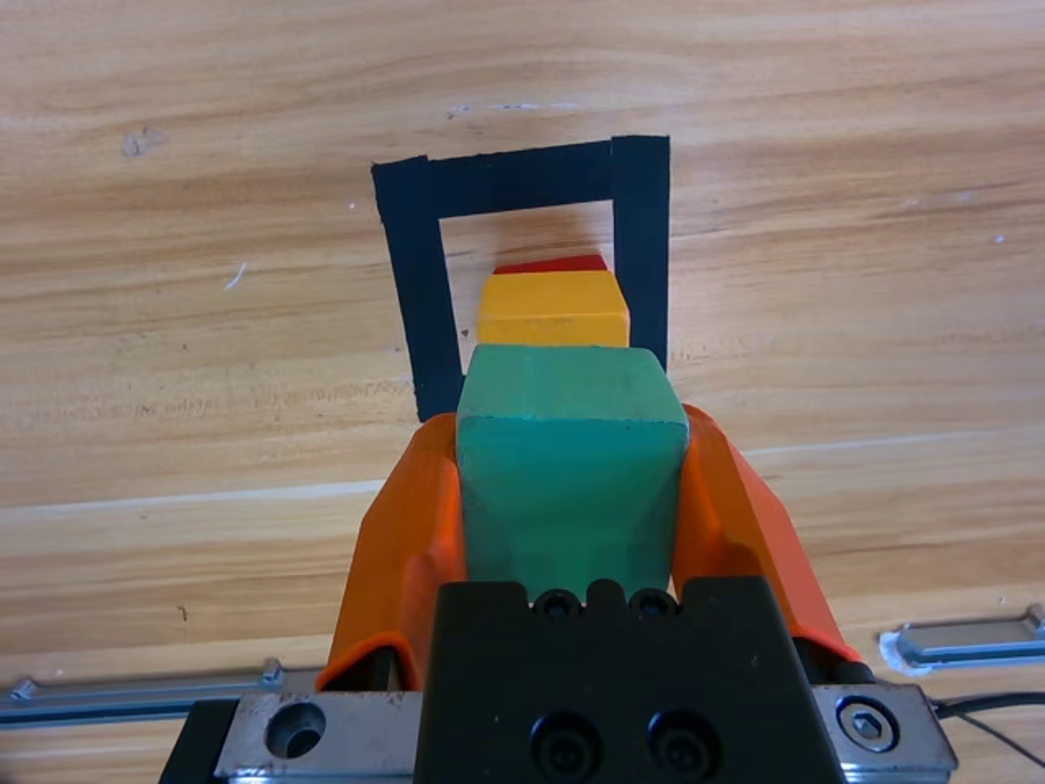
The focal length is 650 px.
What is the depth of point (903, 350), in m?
0.254
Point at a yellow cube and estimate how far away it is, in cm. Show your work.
Location: (528, 309)
Edge pixels: (480, 308), (626, 308)
Apparent size = 626 - 480 = 146 px
True size ~ 3.8 cm
Depth = focal length * true size / apparent size = 650 * 3.8 / 146 = 16.9 cm
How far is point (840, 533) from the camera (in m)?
0.296
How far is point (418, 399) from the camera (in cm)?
26.4
